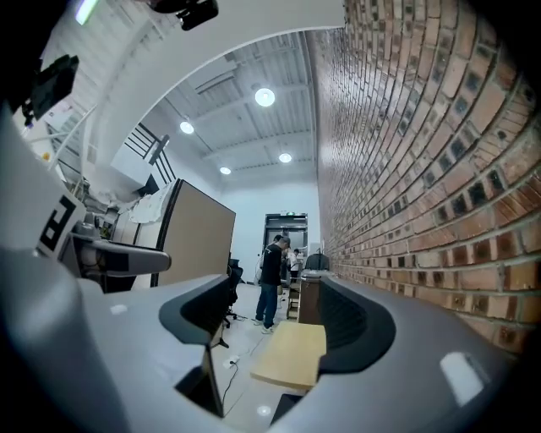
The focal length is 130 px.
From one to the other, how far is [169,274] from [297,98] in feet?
15.947

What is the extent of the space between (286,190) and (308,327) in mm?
5464

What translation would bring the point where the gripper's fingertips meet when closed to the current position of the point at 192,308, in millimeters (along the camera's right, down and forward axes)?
(-33, -6, -58)

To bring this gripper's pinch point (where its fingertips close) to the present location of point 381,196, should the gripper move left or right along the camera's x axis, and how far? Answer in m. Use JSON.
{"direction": "right", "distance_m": 0.594}

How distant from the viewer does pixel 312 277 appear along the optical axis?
1.186 m

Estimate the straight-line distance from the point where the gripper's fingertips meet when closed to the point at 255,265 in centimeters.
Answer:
560.9

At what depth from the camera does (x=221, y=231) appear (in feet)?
4.839

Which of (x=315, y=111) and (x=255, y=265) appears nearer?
(x=315, y=111)

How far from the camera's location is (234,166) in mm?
6622

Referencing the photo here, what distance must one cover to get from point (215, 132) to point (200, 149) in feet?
4.950

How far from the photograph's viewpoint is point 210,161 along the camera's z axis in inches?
242.27

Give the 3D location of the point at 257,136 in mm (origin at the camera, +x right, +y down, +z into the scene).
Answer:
(-643, -3165, 4689)

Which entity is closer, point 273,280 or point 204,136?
point 273,280

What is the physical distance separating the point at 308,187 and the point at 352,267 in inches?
193.67

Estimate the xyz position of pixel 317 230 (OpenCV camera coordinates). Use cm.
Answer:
(175.7, 64.3, 487.8)

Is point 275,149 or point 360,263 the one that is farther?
point 275,149

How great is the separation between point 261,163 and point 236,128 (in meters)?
2.325

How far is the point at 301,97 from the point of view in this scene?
9.851 ft

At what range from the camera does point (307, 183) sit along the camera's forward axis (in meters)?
5.629

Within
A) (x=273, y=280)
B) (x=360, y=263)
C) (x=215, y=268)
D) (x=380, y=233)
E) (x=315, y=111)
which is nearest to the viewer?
(x=380, y=233)

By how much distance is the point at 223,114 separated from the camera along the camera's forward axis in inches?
144.91

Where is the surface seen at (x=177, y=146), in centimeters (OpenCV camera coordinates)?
(-396.9, -281.9, 420.3)

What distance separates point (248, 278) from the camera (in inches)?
202.32

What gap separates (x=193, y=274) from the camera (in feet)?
3.465

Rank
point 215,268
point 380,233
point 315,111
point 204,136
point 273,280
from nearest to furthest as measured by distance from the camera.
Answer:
point 380,233 < point 215,268 < point 273,280 < point 315,111 < point 204,136

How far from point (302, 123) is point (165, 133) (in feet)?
17.166

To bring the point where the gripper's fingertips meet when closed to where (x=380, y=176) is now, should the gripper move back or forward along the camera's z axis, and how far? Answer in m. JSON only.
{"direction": "forward", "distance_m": 0.442}
